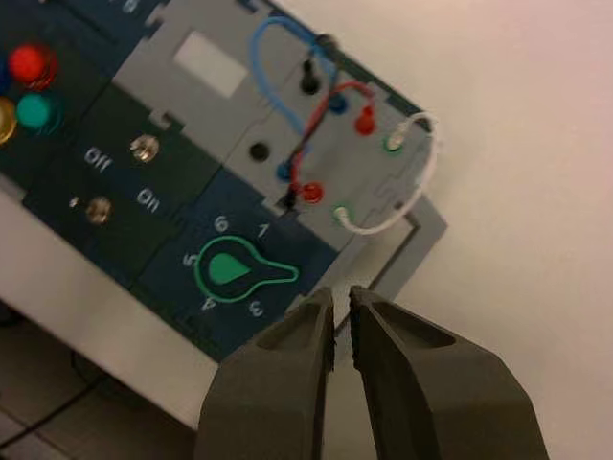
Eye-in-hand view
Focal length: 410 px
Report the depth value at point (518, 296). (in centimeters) 34.6 centimetres.
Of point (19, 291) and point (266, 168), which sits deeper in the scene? Point (19, 291).
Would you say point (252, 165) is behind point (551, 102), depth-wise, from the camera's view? No.
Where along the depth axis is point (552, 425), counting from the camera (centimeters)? 34.2 centimetres.
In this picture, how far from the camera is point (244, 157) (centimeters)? 27.6 centimetres.
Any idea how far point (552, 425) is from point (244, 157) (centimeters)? 34.0 centimetres.
